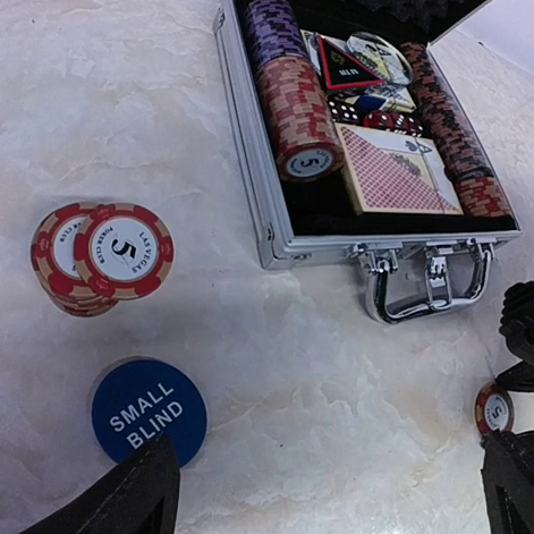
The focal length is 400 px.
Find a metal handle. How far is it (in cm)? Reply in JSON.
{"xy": [412, 307], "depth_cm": 22.8}
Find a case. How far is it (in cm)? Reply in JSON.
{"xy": [430, 251], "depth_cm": 23.2}
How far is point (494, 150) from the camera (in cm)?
39.4
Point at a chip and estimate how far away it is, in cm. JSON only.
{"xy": [123, 245], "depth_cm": 13.8}
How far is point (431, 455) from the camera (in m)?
0.205
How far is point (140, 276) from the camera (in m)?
0.137
